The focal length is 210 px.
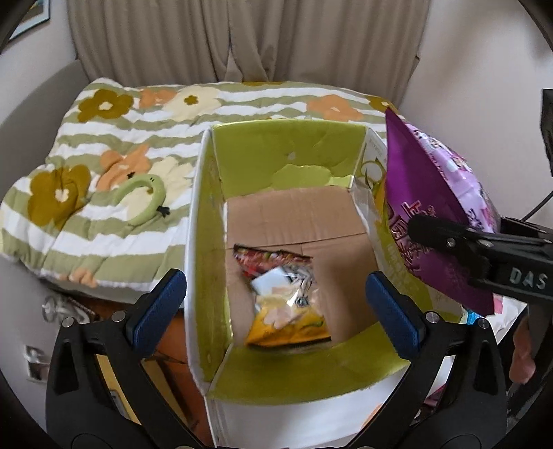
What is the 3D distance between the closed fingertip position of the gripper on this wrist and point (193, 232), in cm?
8.0

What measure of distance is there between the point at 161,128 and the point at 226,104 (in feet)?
1.04

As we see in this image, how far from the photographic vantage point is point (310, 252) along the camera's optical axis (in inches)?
11.67

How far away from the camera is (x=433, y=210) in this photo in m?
0.11

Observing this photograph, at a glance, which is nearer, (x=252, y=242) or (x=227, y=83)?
(x=252, y=242)

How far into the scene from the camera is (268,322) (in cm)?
17.9

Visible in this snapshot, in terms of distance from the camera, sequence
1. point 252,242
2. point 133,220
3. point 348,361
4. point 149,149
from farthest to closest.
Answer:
point 149,149, point 133,220, point 252,242, point 348,361

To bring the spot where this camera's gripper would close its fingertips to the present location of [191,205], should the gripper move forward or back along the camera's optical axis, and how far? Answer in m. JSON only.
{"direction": "forward", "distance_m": 0.050}

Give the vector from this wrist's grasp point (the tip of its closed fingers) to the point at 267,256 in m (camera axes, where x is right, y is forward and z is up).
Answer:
(-0.009, 0.087, -0.011)

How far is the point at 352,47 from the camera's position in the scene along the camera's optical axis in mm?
959

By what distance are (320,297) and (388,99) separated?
149.1cm

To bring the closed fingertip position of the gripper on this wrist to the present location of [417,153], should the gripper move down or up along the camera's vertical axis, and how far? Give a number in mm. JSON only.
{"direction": "up", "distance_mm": 72}

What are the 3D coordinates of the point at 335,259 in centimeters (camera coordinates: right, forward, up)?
(8.6, 29.4, -6.8)

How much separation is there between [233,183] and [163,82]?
1.23m

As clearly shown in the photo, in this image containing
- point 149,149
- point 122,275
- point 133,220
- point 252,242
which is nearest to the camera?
point 252,242

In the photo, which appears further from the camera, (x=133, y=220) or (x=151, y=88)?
(x=151, y=88)

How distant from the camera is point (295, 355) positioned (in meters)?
0.20

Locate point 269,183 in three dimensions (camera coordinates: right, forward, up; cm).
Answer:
(-1.2, 34.7, 4.7)

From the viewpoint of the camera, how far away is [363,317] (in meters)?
0.25

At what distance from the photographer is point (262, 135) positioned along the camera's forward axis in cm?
28.8

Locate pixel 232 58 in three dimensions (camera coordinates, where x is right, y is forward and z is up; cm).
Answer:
(-24.8, 94.6, 86.1)

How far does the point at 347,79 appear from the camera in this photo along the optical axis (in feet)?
3.81

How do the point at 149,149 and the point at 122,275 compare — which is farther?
the point at 149,149

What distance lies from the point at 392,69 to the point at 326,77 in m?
0.47

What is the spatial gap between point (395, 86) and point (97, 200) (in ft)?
5.64

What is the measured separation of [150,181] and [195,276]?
532 millimetres

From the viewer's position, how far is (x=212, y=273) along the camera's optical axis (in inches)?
7.94
